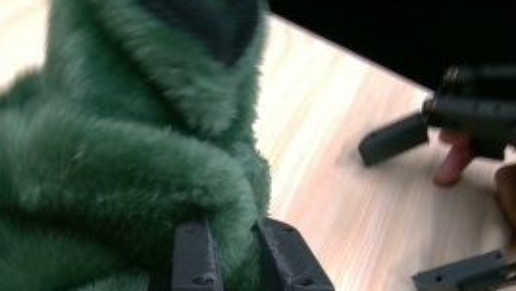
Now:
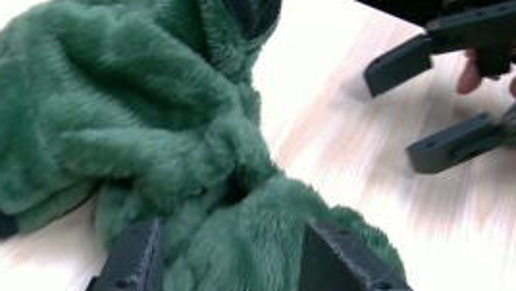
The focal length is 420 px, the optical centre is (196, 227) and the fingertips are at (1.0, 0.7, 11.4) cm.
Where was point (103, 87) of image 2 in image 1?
[47, 228]
